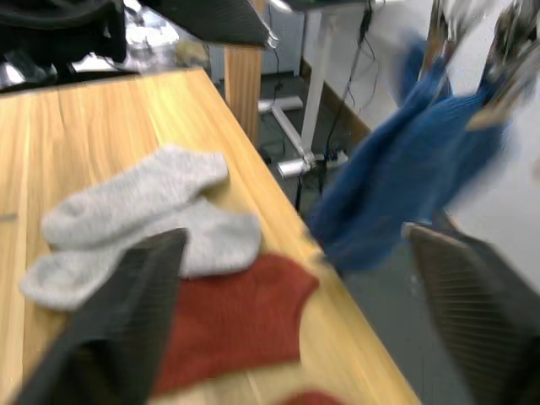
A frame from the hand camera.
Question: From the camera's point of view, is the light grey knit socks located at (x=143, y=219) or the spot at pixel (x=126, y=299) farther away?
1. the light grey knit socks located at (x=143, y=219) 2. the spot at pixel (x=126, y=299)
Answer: 1. the light grey knit socks located at (x=143, y=219)

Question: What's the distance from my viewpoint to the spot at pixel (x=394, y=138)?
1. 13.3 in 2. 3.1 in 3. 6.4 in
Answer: 3. 6.4 in

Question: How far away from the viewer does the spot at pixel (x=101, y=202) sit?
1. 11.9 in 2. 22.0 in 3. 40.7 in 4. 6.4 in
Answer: 1. 11.9 in

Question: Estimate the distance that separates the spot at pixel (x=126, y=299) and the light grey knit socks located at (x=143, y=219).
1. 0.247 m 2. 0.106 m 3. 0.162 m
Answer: 1. 0.247 m

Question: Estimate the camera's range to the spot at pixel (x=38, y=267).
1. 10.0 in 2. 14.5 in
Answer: 1. 10.0 in

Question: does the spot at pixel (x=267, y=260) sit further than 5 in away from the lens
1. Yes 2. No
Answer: 1. Yes

